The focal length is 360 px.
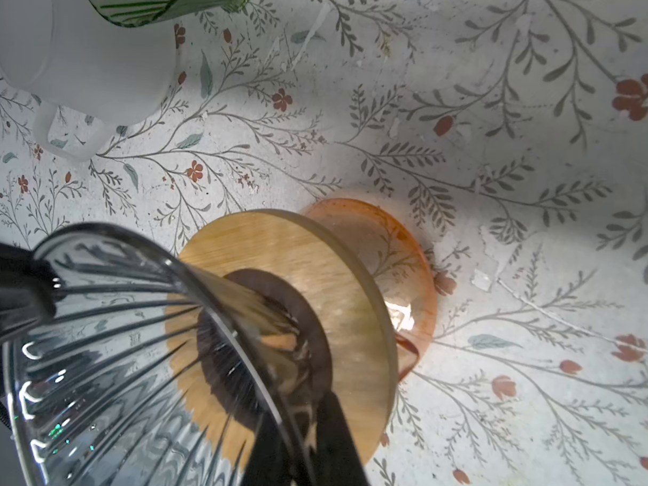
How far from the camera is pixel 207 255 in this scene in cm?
14.1

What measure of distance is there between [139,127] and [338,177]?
18.0 cm

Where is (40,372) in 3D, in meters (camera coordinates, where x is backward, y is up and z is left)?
(-0.116, -0.039, 0.091)

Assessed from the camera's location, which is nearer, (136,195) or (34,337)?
(34,337)

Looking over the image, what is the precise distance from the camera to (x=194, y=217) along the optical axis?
0.273 metres

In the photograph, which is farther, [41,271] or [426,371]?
[426,371]

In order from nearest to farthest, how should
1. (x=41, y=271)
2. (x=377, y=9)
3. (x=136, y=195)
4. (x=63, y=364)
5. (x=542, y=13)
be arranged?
1. (x=41, y=271)
2. (x=63, y=364)
3. (x=542, y=13)
4. (x=377, y=9)
5. (x=136, y=195)

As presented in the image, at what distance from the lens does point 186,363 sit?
13.5 centimetres

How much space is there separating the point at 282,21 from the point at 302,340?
0.621ft

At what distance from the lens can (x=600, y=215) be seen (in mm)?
171

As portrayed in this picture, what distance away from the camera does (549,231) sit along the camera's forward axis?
7.08 inches

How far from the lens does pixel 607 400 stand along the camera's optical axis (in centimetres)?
18.3

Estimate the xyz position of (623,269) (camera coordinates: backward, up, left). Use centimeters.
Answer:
(-17.1, -1.0, -13.5)

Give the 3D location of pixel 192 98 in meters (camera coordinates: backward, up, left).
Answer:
(-0.256, 0.102, 0.099)

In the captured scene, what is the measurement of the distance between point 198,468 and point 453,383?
5.52 inches

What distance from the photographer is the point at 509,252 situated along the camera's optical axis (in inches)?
7.42

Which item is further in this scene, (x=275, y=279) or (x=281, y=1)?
(x=281, y=1)

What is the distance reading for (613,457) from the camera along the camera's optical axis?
0.611 feet

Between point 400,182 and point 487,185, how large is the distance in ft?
0.146

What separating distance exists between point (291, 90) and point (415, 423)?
0.671 feet

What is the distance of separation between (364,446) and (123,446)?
0.082 metres

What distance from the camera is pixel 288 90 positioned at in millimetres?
224

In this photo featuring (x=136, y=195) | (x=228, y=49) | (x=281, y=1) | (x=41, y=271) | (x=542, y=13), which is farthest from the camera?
(x=136, y=195)
